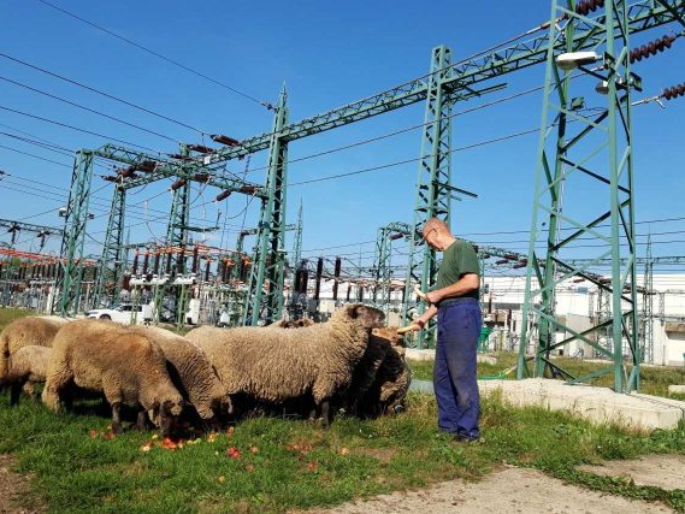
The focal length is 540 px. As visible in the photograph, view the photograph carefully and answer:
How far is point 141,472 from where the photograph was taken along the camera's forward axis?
385 centimetres

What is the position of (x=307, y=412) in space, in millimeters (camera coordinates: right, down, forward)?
(-393, 1742, 6051)

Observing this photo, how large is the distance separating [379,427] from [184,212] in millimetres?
28892

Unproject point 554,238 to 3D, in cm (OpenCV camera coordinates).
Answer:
(362, -31, 932)

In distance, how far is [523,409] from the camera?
7.00 m

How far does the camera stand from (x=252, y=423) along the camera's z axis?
525cm

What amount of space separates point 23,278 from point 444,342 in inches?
2503

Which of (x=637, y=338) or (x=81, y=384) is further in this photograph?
(x=637, y=338)

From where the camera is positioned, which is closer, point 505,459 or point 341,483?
point 341,483

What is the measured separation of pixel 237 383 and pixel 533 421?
353 centimetres

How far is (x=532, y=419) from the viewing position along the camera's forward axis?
257 inches

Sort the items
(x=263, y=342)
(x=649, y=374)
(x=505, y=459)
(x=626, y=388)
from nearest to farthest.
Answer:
(x=505, y=459) → (x=263, y=342) → (x=626, y=388) → (x=649, y=374)

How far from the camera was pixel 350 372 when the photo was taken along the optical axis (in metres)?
5.85

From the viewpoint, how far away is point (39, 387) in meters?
6.91

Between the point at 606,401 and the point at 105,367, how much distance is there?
5818 millimetres

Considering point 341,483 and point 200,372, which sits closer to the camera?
point 341,483

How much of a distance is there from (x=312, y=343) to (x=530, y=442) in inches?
94.4

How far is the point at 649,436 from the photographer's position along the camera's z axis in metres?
5.98

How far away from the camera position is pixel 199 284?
32.8 meters

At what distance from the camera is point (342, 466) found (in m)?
4.17

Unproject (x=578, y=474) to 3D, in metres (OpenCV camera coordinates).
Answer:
(1.82, 1.68, 4.20)

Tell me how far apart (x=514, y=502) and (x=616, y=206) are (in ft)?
19.2

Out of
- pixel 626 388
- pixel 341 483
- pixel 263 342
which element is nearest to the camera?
pixel 341 483
